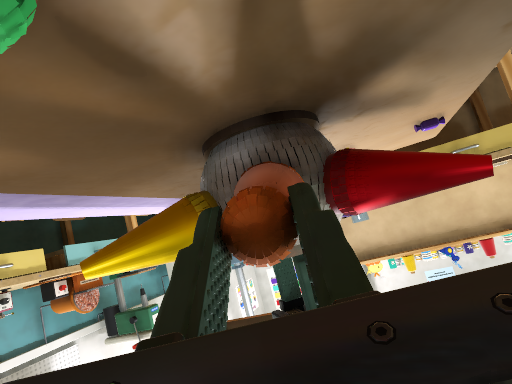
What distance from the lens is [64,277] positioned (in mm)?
1689

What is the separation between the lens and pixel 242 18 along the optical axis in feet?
0.515

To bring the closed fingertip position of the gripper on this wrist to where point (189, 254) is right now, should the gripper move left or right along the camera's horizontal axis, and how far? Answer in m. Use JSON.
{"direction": "left", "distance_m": 0.026}

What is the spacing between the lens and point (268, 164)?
246 mm

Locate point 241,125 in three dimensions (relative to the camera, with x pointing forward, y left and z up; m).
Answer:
(0.290, 0.013, 0.059)

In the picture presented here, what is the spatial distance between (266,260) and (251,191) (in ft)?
0.094

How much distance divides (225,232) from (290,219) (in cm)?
2.7

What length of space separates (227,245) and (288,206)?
0.099 feet

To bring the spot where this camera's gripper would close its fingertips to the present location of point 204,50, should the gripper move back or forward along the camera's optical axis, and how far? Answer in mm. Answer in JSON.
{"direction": "forward", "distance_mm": 22}

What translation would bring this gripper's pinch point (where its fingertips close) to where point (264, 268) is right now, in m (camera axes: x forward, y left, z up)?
(4.972, -0.133, -1.197)

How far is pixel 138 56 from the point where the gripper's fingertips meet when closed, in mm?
100

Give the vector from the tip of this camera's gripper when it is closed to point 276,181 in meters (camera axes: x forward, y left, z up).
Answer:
(0.048, -0.011, 0.017)

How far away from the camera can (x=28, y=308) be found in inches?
77.22

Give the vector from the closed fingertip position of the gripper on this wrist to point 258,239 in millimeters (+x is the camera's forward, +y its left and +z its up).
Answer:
(-27, 0, -8)

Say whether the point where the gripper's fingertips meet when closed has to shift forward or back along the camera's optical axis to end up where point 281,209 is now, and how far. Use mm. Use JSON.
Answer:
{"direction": "back", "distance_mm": 24}

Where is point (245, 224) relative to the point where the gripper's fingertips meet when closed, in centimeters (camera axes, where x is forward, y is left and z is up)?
(-2.7, 0.5, -0.2)

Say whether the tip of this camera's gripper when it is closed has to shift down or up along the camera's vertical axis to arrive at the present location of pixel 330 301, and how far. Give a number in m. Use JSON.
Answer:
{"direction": "down", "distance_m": 0.017}

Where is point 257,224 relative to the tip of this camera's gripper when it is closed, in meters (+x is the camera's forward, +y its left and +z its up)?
(-0.028, 0.001, -0.002)

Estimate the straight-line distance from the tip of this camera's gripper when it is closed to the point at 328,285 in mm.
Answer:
71

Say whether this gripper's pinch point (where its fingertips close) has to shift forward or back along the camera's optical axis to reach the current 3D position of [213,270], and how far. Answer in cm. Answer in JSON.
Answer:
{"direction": "back", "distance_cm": 4.0}
